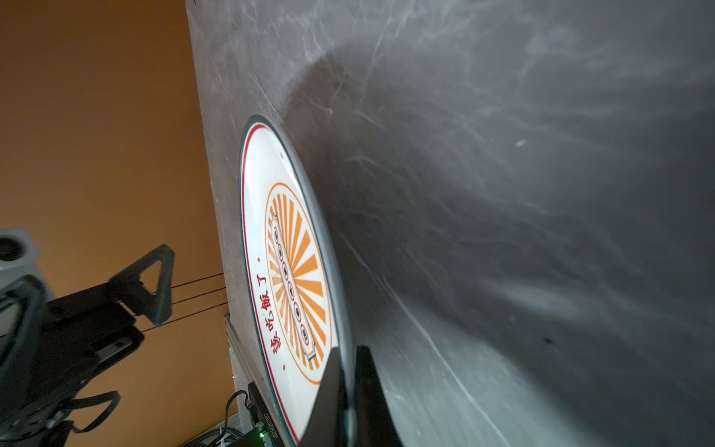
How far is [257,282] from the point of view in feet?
0.716

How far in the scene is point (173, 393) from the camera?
1.888 feet

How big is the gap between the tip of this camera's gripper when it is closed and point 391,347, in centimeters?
4.7

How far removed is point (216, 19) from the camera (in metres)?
0.297

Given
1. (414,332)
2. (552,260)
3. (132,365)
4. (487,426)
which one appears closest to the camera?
(552,260)

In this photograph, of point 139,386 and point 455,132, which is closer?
point 455,132

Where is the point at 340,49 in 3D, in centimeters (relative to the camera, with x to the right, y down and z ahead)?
(-0.5, -8.1, 13.0)

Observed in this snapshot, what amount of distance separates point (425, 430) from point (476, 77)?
0.145 m

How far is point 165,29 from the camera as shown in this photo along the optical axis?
46.2 centimetres

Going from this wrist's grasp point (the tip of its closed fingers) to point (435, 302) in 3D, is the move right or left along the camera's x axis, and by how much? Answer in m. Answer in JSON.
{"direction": "right", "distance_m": 0.037}

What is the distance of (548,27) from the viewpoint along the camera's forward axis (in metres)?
0.065

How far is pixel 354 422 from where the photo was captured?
0.070 meters

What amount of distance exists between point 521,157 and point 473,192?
17 mm

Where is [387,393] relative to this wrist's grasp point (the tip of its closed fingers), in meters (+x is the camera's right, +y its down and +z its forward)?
(0.023, 0.043, 0.047)

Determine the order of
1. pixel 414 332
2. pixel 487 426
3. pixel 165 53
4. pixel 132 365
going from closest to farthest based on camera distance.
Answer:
pixel 487 426, pixel 414 332, pixel 165 53, pixel 132 365

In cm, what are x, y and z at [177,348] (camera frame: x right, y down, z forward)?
(-38.7, 28.0, 56.6)

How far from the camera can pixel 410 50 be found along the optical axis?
0.320ft

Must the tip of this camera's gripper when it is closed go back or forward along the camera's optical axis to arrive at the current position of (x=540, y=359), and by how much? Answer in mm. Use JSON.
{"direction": "back", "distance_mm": 17}

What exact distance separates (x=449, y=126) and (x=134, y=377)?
0.740 meters

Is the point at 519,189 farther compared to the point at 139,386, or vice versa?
the point at 139,386

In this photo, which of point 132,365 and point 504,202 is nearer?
point 504,202

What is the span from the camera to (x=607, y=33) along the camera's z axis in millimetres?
57

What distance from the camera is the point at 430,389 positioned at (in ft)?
0.376

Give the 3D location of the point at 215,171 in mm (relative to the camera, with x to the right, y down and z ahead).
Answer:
(-231, -73, 434)

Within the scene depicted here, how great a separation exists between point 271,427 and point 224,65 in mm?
464

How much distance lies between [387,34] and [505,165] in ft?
0.234

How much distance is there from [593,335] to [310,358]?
12.7 centimetres
